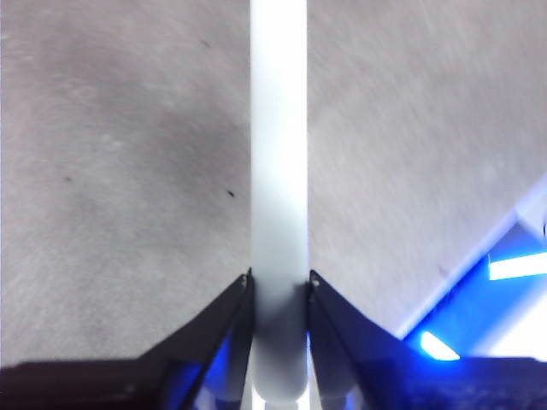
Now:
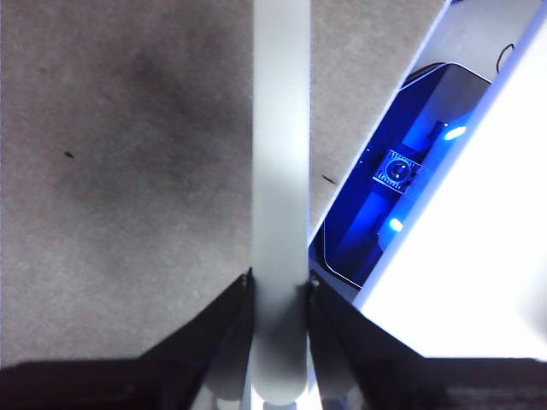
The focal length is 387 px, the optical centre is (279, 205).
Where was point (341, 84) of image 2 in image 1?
[469, 200]
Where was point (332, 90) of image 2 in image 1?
[461, 202]
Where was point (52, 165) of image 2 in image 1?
[214, 198]
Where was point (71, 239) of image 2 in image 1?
[207, 262]
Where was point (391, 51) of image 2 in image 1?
[516, 187]
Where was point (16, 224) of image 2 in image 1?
[166, 237]
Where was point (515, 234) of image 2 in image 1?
out of view
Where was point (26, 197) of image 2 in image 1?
[183, 217]
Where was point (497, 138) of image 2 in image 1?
out of view
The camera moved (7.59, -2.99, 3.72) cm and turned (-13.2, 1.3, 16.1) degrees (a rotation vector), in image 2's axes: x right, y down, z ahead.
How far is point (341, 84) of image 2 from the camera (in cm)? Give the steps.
Match in image 1: (469, 200)
Lens distortion: small
With the camera's turn undone = (469, 200) rotated by (13.2, -1.3, -16.1) degrees = (445, 57)
Shift in x = 445 - 341 = 104 px
Pixels from centre = 445 - 279 = 166 px
Depth = (focal length * move right - pixels from centre * move ahead) / shift = (387 * 7.59 - 166 * 3.72) / 104 = (2937.33 - 617.52) / 104 = 2319.81 / 104 = 22.3 cm
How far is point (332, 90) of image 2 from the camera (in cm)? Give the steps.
Match in image 1: (461, 202)
Lens distortion: small
With the camera's turn undone = (461, 202) rotated by (13.2, -1.3, -16.1) degrees = (437, 61)
Shift in x = 437 - 332 = 105 px
Pixels from centre = 437 - 279 = 158 px
Depth = (focal length * move right - pixels from centre * move ahead) / shift = (387 * 7.59 - 158 * 3.72) / 105 = (2937.33 - 587.76) / 105 = 2349.57 / 105 = 22.4 cm
